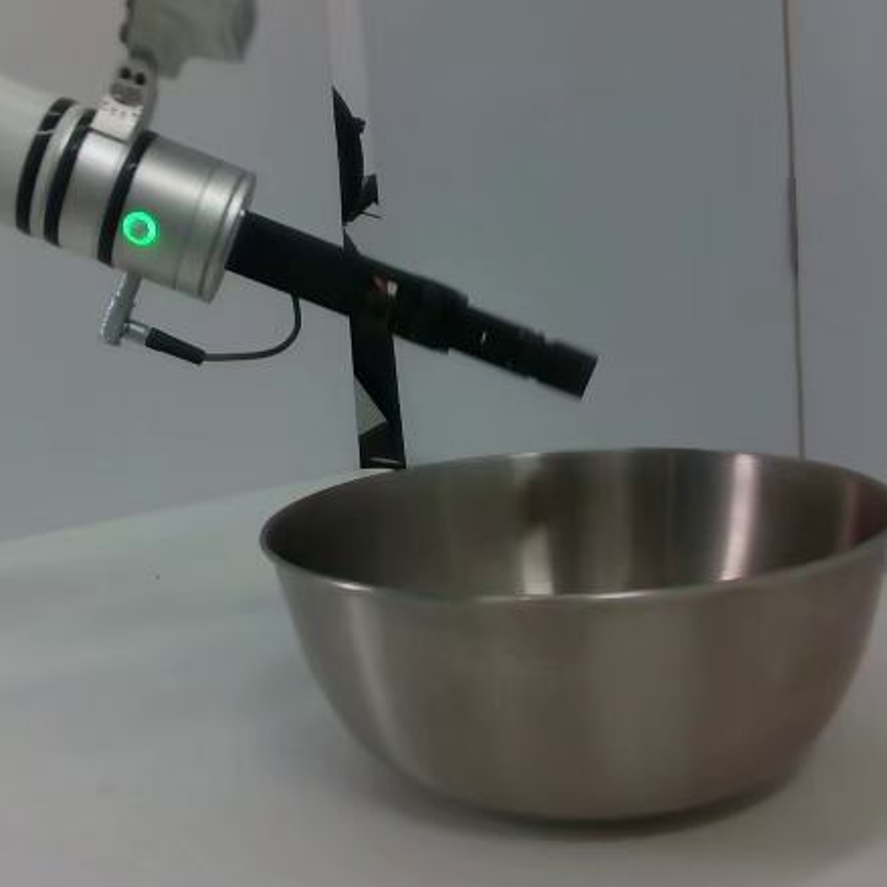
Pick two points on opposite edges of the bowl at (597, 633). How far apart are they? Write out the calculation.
Physical size ≈ 17.8 cm
Edges: (298, 635), (867, 635)
Apparent size = 867 - 298 = 569 px
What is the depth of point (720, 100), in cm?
65.2
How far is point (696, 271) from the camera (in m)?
0.69
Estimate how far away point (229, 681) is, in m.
0.55
